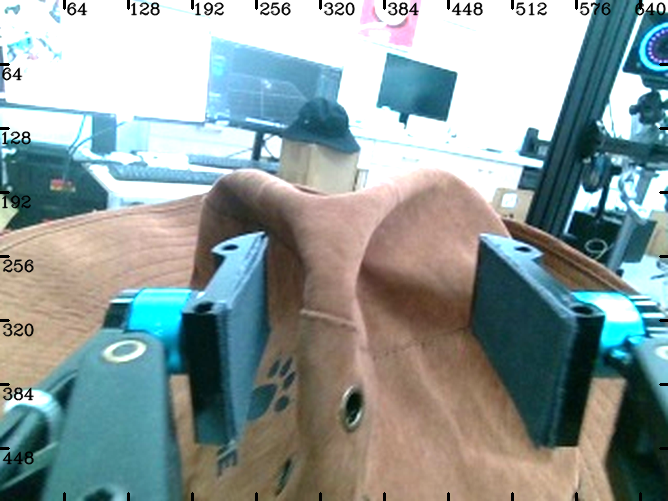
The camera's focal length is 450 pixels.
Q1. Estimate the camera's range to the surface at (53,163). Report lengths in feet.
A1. 7.6 ft

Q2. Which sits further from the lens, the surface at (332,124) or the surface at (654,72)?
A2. the surface at (332,124)

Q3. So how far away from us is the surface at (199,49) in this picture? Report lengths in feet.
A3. 5.0 ft

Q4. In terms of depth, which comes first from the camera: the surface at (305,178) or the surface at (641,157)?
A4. the surface at (641,157)

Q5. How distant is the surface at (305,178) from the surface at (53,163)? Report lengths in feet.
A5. 5.2 ft

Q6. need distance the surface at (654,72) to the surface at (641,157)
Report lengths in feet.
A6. 0.6 ft

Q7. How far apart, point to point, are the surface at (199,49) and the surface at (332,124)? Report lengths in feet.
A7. 1.7 ft

